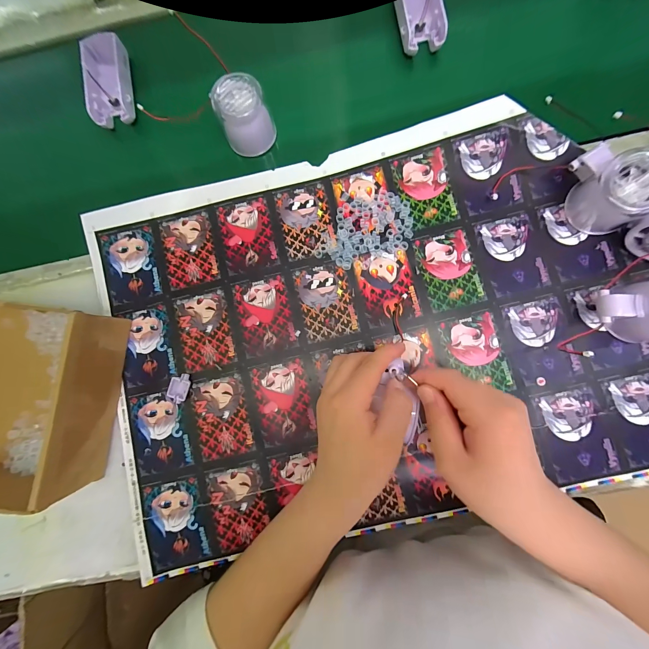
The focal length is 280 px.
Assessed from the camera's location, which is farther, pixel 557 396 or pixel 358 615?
pixel 557 396

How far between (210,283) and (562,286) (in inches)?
14.49

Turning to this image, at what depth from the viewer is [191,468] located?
295 millimetres

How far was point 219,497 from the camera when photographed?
11.31 inches

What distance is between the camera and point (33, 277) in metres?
0.341

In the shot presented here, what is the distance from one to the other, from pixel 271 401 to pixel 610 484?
33.0cm

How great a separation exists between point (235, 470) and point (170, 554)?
0.106 meters

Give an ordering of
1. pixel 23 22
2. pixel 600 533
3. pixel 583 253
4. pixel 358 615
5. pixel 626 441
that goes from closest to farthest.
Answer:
pixel 358 615
pixel 600 533
pixel 626 441
pixel 583 253
pixel 23 22

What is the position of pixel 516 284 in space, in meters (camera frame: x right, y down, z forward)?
(0.198, -0.042, 0.293)

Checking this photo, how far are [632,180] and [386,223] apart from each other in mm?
211

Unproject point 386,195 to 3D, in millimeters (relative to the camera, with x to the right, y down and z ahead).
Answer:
(68, -141, 310)

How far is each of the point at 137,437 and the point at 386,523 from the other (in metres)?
0.271

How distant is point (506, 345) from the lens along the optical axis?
286mm

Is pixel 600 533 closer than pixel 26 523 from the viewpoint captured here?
Yes

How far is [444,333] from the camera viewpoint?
292 millimetres

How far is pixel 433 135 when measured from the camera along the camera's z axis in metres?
0.303

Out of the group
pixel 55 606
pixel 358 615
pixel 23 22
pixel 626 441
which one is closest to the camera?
pixel 358 615

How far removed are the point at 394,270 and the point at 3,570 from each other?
0.521 metres

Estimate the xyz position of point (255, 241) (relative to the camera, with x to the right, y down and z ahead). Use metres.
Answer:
(-0.077, -0.091, 0.314)

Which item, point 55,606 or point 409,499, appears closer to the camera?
point 409,499

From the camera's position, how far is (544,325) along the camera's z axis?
0.945 feet

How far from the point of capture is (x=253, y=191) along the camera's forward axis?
1.055 ft

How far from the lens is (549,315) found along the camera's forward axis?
0.288 meters
